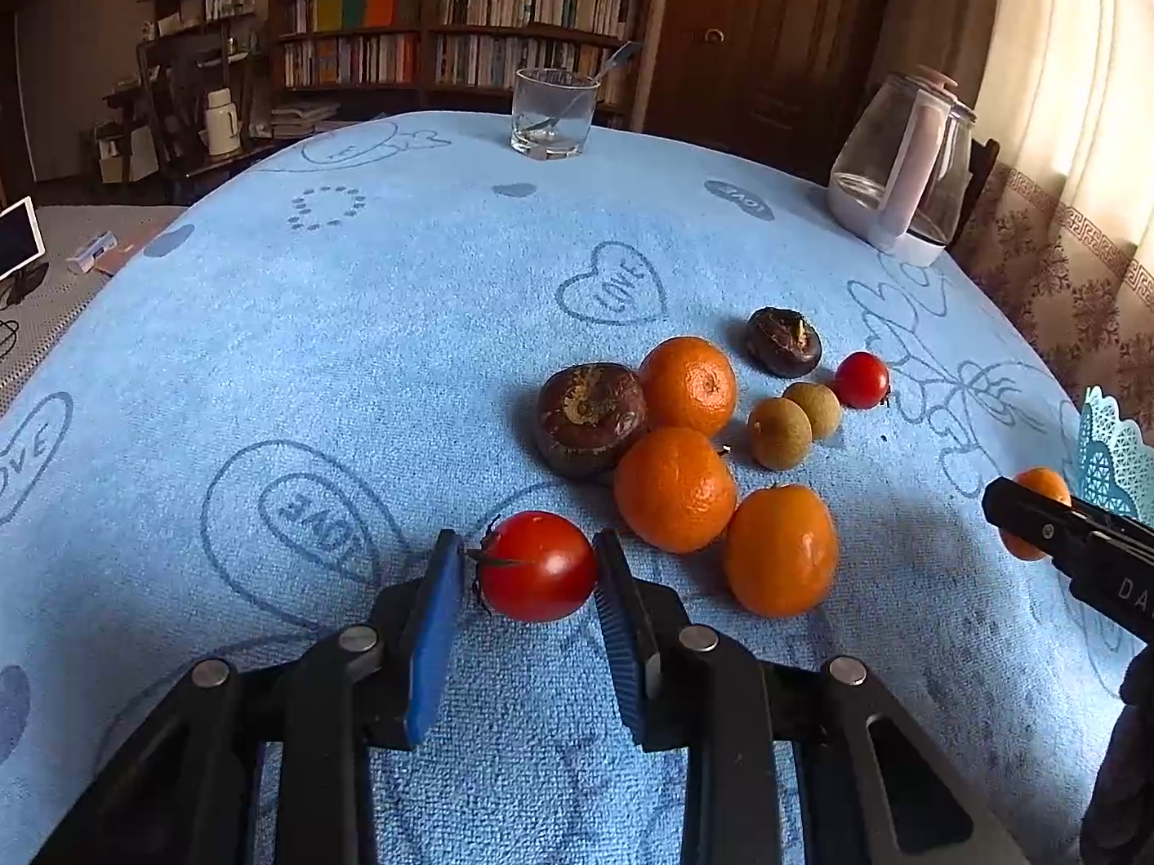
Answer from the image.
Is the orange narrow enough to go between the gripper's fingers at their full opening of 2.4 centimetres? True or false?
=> false
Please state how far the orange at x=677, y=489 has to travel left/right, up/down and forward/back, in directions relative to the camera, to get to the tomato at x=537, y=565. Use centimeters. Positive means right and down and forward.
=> -4.0, 1.2, -3.1
